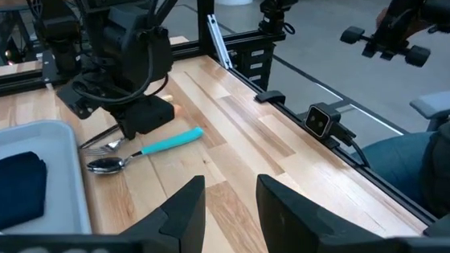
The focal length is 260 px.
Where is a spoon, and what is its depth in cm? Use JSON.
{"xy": [108, 165], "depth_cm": 39.0}
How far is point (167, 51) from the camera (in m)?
0.296
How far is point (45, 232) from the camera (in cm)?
31.6
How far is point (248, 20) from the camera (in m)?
3.566
